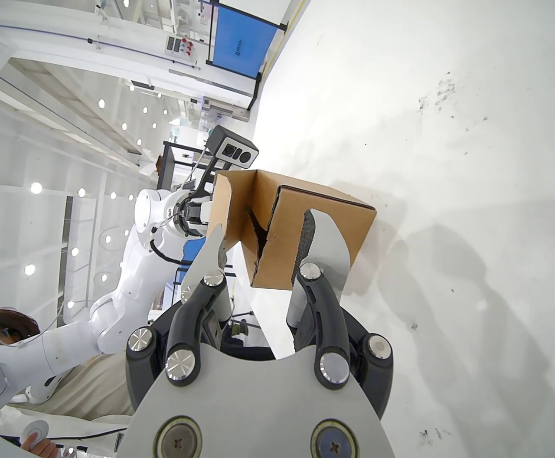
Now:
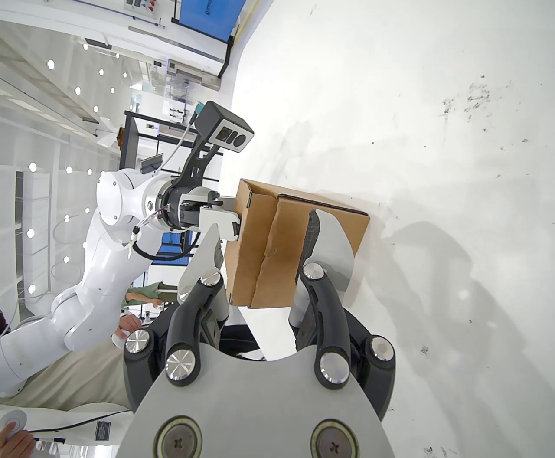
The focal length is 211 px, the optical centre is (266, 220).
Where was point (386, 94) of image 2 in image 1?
[374, 102]
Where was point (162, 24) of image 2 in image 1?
[198, 66]
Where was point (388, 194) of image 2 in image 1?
[379, 187]
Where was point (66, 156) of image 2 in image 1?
[112, 184]
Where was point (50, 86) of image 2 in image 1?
[100, 122]
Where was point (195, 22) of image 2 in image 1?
[227, 63]
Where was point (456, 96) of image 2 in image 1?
[428, 93]
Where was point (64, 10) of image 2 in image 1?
[112, 55]
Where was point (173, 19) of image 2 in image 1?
[207, 61]
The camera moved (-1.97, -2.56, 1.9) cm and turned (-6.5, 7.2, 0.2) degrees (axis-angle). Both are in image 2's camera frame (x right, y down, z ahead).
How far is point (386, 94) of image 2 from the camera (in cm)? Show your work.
In image 1: (374, 102)
Lens distortion: too large to triangulate
Depth by eye ≈ 15.2 cm
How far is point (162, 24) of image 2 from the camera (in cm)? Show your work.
In image 1: (198, 66)
Lens distortion: too large to triangulate
Depth by eye ≈ 322.2 cm
